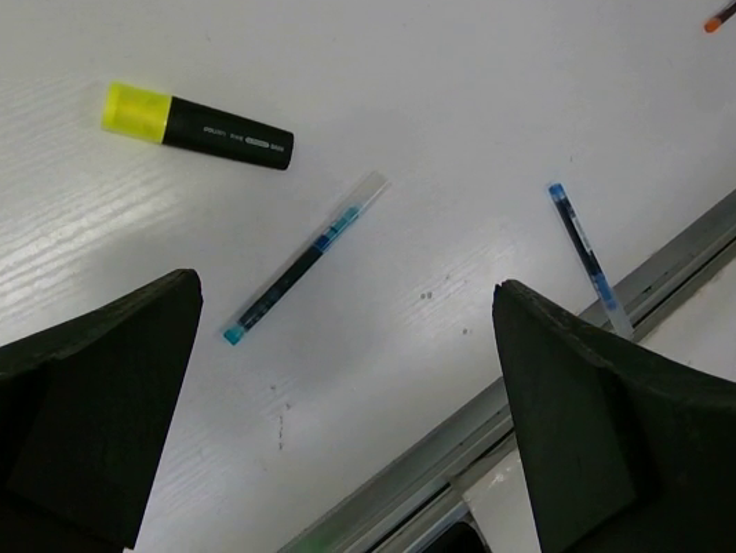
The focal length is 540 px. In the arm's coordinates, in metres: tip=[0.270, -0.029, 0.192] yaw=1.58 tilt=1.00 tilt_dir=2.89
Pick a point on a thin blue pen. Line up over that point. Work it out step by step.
Thin blue pen: at (354, 207)
Spot straight below the gripper: (237, 273)
Gap right in the image ≈ 0.073 m
Gap up in the image ≈ 0.042 m
Image right, in the arm's axes = (cos(yaw), sin(yaw)) = (cos(1.58), sin(1.58)) = (-0.009, 1.000)
Image up, in the arm's axes = (-sin(yaw), cos(yaw)) = (-1.000, -0.009)
Move = gap right × image right + gap up × image up = 0.073 × (-0.009, 1.000) + 0.042 × (-1.000, -0.009) = (-0.043, 0.073) m
Goal = tip + move = (0.270, -0.029) + (-0.043, 0.073) = (0.227, 0.044) m
Length of the move = √((-0.043)² + 0.073²) = 0.085 m
Lined up before moving (within 0.02 m)? 0.085 ≥ 0.02, so no
